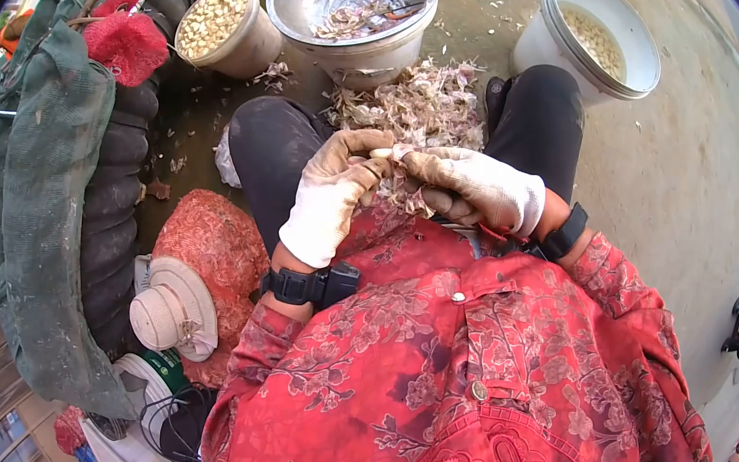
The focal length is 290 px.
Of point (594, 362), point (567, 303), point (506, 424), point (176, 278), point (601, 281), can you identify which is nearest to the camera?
point (506, 424)

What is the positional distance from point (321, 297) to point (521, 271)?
0.676 ft

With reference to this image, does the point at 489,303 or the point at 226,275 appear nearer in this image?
the point at 489,303

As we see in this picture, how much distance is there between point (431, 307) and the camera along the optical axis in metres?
0.212

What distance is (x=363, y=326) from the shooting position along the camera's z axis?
219 millimetres

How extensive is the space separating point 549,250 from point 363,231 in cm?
23.3

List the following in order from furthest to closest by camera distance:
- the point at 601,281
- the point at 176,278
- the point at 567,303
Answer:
the point at 176,278, the point at 601,281, the point at 567,303

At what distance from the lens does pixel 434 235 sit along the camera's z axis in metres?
0.331

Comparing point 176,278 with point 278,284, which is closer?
point 278,284

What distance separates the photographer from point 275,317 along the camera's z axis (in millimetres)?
287

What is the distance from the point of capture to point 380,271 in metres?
0.324

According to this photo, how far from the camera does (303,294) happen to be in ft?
0.970

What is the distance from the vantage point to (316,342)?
23.0cm

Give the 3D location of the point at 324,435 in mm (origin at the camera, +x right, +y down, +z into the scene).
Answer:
(-31, 134, 155)

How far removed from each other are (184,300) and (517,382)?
73.2cm

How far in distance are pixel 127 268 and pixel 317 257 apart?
2.836 feet

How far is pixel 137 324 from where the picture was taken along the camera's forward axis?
1.706ft

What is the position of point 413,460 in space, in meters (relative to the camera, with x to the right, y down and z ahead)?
(0.025, 0.129, 0.125)

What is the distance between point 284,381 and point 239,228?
0.613 m

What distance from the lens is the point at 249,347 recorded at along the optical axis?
281mm

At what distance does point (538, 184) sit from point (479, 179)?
60 millimetres

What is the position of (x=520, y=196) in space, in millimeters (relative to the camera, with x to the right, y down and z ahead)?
(136, -33, 237)

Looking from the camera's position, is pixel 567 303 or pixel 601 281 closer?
pixel 567 303
